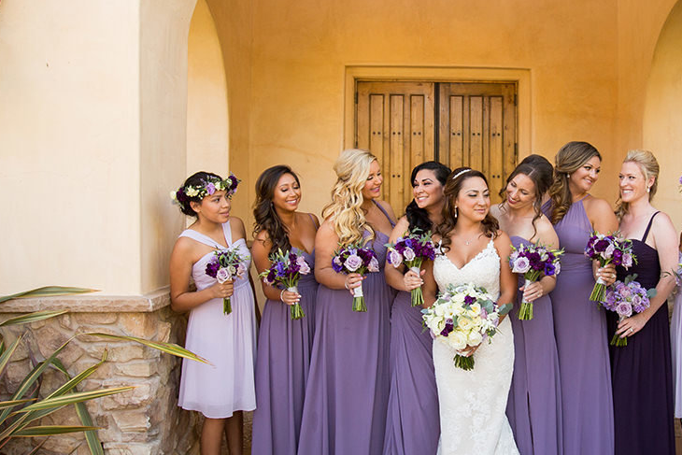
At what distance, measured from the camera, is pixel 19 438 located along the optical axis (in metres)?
3.90

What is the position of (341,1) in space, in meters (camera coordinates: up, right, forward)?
(2.48, 0.03, 7.86)

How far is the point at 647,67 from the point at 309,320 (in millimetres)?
4520

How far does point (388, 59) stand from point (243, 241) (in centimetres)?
422

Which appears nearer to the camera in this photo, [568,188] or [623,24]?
[568,188]

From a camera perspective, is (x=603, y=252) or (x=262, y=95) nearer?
(x=603, y=252)

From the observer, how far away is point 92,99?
3908mm

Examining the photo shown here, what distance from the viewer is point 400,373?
386 cm

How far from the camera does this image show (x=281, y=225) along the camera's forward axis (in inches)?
164

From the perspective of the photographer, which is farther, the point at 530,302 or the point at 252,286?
the point at 252,286

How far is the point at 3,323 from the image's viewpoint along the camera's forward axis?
154 inches

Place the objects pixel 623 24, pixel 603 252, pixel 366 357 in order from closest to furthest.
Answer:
pixel 603 252
pixel 366 357
pixel 623 24

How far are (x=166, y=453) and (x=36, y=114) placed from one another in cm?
189

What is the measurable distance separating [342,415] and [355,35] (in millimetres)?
4975

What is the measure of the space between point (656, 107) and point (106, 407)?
5.48 meters

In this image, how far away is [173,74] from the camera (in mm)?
4267

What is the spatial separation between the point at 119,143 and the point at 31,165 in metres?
0.45

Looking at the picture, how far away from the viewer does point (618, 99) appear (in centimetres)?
751

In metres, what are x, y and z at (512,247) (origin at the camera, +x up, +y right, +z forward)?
(-0.10, 0.88, 3.57)

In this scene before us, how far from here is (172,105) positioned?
14.0 ft

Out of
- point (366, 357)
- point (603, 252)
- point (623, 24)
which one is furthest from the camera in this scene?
point (623, 24)

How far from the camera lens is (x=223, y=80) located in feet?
23.5

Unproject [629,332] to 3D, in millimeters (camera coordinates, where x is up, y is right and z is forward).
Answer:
(-549, 1500, 3556)
